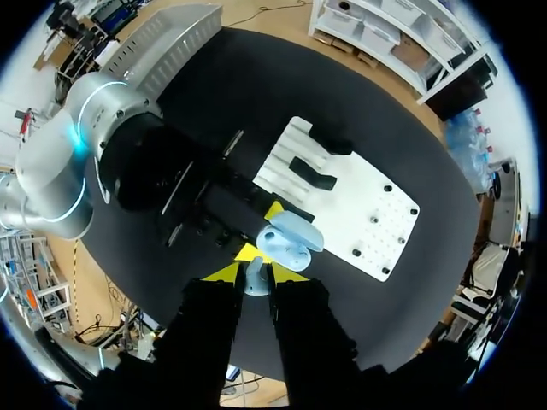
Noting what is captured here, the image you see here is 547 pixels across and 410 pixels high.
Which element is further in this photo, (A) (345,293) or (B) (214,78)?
(B) (214,78)

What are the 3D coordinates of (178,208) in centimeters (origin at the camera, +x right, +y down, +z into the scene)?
(-7.6, 0.8, 15.0)

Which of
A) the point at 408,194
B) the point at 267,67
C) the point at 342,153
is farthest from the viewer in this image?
the point at 267,67

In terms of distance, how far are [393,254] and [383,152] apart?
18.3 centimetres

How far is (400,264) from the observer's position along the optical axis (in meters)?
0.253

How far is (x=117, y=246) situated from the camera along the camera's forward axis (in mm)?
279

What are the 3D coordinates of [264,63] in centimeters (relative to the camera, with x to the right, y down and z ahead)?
(0.4, -26.5, 28.0)

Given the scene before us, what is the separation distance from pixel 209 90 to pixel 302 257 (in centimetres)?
31.4

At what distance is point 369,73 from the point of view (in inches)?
40.05

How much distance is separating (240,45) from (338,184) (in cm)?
35.2

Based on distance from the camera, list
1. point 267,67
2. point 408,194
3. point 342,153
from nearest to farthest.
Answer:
point 342,153
point 408,194
point 267,67

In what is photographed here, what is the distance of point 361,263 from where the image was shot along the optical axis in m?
0.254

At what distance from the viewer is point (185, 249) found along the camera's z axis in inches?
10.72

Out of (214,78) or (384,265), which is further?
(214,78)

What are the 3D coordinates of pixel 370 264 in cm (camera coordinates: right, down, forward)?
(18.3, 11.0, 25.3)

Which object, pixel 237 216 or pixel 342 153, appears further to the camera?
pixel 237 216

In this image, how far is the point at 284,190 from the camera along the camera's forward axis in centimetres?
26.3

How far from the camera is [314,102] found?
0.896 ft

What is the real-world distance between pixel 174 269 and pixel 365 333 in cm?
39.9

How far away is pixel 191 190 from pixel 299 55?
1.122 feet

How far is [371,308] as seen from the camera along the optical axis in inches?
9.98

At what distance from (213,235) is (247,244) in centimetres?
3.2

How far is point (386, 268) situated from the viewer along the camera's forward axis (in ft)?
0.803
